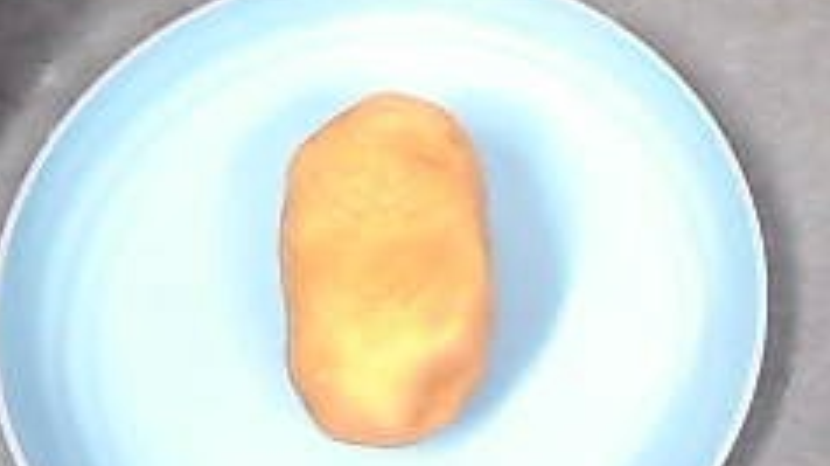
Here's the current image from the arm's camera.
### depth from camera for the potato
14.5 in

### What does the potato measure across?
2.0 in

### What's the physical length of the potato?
3.5 in

